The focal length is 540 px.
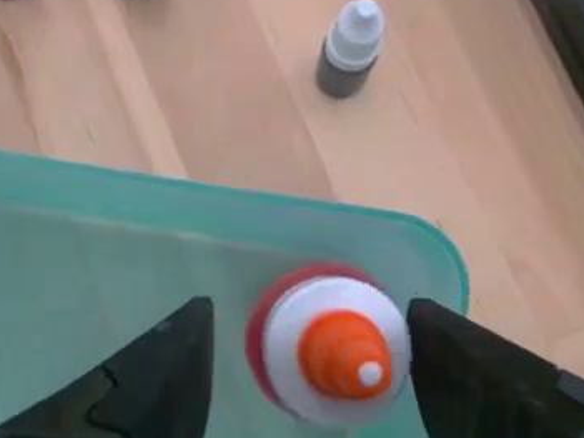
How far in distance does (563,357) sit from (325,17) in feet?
0.530

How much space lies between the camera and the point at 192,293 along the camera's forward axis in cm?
19.4

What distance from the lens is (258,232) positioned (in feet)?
0.645

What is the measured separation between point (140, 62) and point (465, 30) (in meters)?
0.131

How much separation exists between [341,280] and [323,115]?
127mm

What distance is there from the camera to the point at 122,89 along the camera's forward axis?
20.8cm

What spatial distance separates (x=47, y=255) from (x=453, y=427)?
0.157 metres

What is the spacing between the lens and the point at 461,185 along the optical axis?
21.8 centimetres

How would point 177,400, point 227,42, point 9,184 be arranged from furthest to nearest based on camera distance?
point 227,42
point 9,184
point 177,400

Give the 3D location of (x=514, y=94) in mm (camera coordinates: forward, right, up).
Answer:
(228, 89, 50)

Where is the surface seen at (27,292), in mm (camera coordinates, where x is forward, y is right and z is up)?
(190, -96, -26)

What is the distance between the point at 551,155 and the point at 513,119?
0.069 feet

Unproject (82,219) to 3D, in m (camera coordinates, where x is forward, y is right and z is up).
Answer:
(0.196, -0.077, 0.000)

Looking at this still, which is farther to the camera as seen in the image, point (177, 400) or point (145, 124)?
point (145, 124)

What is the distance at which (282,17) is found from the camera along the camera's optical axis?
0.224 m

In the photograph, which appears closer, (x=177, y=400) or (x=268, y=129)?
(x=177, y=400)

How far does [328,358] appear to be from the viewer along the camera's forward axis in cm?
9.0

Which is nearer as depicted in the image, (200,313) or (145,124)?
(200,313)

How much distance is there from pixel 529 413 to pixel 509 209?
0.161m

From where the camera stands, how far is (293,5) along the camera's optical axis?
0.225 meters

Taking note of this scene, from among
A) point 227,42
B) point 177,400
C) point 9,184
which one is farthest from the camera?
point 227,42

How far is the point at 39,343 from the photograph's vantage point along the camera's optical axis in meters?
0.187

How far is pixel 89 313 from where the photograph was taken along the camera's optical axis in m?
0.190
